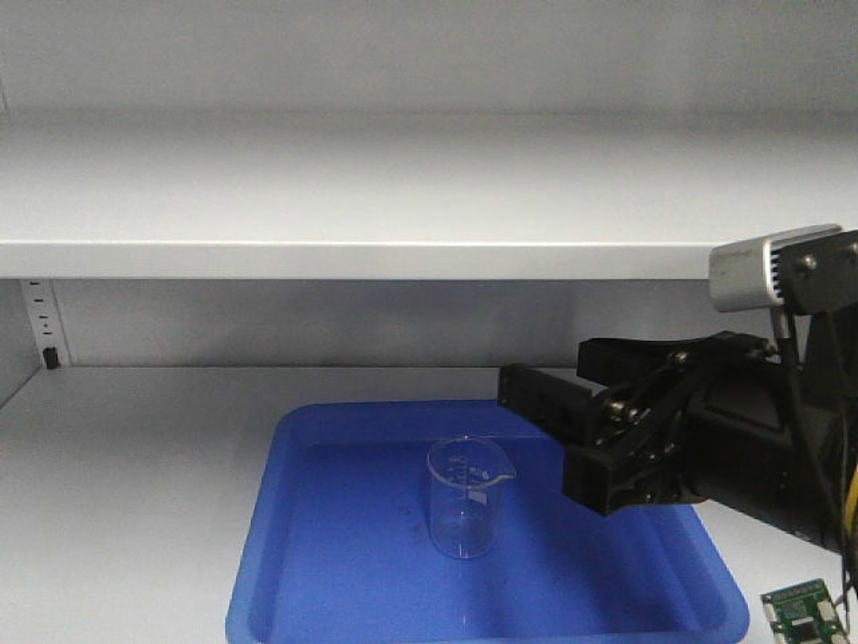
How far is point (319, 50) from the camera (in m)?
0.613
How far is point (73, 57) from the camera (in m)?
0.612
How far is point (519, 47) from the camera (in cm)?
61.4
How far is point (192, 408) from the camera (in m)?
0.672
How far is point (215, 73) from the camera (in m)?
0.624
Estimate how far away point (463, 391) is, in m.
0.702
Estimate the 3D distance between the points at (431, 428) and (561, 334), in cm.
20.7
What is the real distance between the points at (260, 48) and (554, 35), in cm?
27.3
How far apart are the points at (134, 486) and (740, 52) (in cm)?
67.1
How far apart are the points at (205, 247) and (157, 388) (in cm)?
45.8
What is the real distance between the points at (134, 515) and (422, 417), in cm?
25.6
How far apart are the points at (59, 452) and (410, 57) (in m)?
0.488
